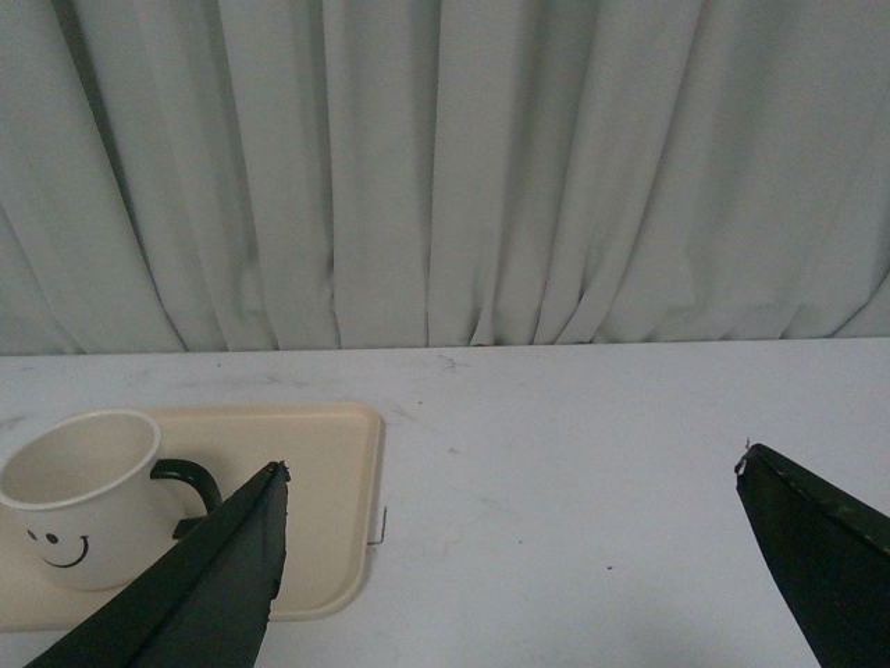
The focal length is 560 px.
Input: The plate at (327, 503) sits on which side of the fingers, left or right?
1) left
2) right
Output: 1) left
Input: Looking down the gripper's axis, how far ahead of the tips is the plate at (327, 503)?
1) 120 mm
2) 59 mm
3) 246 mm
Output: 3) 246 mm
